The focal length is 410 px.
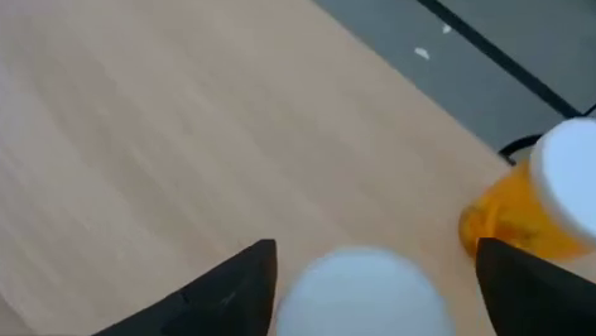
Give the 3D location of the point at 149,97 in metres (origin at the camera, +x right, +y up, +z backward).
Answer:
(-0.067, 0.032, -0.194)

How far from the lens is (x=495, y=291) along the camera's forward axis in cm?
9.0

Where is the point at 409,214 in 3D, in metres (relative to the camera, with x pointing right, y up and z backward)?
(0.051, -0.021, -0.182)

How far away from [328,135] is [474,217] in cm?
7.6

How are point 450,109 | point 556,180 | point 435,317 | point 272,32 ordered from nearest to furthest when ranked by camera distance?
point 435,317, point 556,180, point 272,32, point 450,109

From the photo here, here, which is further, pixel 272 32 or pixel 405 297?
pixel 272 32

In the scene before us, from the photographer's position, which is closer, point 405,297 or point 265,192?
point 405,297

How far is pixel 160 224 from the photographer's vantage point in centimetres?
16.9

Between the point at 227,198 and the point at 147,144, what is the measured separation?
43 millimetres

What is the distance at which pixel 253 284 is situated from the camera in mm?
84

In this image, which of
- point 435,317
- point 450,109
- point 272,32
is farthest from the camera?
point 450,109

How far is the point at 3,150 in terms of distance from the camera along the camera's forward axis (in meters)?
0.176

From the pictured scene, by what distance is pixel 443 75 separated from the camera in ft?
4.580

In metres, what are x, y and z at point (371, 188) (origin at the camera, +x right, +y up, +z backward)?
(0.034, -0.010, -0.185)

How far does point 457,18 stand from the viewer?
1531mm

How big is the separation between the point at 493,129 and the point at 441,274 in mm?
1302

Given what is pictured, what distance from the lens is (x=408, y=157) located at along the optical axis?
0.639ft

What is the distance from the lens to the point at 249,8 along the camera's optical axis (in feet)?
0.737

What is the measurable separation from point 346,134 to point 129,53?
110 mm

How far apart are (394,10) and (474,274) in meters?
1.504

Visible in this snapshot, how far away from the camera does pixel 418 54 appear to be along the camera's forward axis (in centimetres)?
142.4
